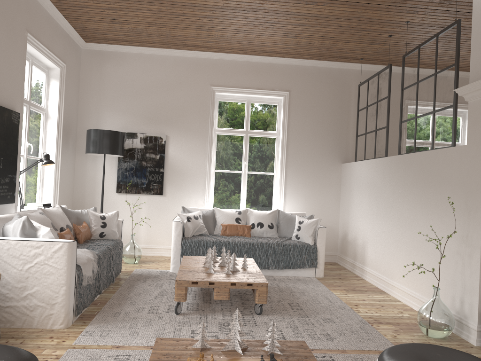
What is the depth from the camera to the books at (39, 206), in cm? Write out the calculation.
Edges: (24, 208), (51, 205)
Physical span across the view ≈ 32.8 cm
Span in the image = √((51 - 24)² + (208 - 205)²) = 27 px
Focal length ≈ 420 px
Distance from the camera = focal length · physical span / span in the image = 420 · 32.8 / 27 = 510.2 cm
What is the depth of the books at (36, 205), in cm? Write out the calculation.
Edges: (25, 206), (51, 205)
Physical span across the view ≈ 32.1 cm
Span in the image = √((51 - 25)² + (206 - 205)²) = 26 px
Distance from the camera = focal length · physical span / span in the image = 420 · 32.1 / 26 = 518.5 cm
